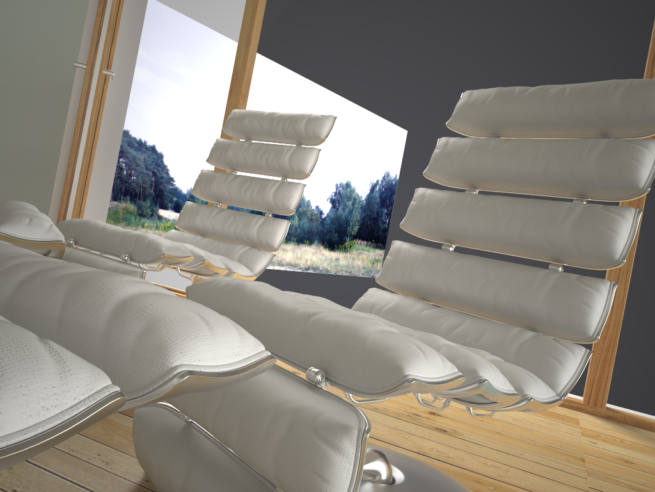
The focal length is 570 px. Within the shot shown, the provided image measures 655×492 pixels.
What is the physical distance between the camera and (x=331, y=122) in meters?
2.27

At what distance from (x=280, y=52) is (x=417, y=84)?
0.74 m

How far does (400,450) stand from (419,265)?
48 centimetres

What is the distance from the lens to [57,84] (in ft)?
10.5

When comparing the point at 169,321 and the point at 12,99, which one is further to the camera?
the point at 12,99

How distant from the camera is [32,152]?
3.25m

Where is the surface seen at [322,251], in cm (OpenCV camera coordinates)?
(-2, 11, 269)

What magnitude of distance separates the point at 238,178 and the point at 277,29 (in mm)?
985

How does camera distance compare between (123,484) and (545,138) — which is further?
(545,138)

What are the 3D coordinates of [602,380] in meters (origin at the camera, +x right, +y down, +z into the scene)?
(1.06, 0.58, 2.19)

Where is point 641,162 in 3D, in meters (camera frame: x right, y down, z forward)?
(0.63, -0.13, 1.14)

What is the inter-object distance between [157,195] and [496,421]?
17857mm

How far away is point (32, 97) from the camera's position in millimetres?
3278

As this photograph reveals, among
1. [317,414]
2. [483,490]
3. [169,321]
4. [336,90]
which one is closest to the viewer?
[169,321]

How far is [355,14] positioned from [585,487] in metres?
2.17

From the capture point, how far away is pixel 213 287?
1.04 m

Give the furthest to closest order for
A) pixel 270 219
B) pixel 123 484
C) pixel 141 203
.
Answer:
1. pixel 141 203
2. pixel 270 219
3. pixel 123 484

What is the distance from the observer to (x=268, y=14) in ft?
9.49

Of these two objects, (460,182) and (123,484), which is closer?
(123,484)

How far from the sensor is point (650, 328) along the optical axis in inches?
85.0

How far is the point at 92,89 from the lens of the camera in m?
2.44

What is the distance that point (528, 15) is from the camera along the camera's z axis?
241 cm

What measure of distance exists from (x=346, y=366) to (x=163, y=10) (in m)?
19.0
